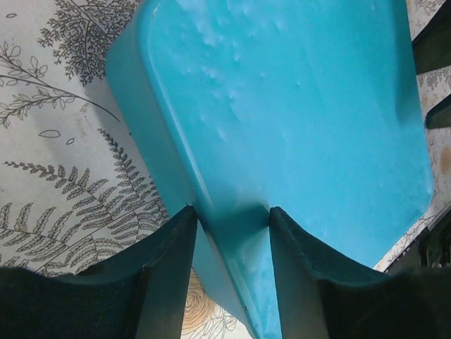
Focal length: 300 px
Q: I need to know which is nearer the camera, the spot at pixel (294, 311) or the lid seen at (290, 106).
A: the spot at pixel (294, 311)
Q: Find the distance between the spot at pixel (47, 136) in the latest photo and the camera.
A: ~14.8 cm
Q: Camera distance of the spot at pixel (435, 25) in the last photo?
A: ~20.6 cm
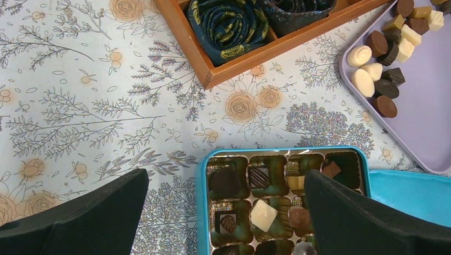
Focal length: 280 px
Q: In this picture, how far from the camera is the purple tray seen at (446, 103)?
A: ~41.1 cm
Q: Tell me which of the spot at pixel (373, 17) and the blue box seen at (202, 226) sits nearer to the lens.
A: the blue box seen at (202, 226)
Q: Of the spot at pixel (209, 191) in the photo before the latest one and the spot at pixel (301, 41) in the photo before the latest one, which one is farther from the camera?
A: the spot at pixel (301, 41) in the photo before the latest one
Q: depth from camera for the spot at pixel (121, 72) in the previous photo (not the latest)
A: ~13.8 cm
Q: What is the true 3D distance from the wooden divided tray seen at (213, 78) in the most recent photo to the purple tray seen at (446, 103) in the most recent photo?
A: ~36.4 cm
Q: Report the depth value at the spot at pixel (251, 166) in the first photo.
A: ~13.8 cm
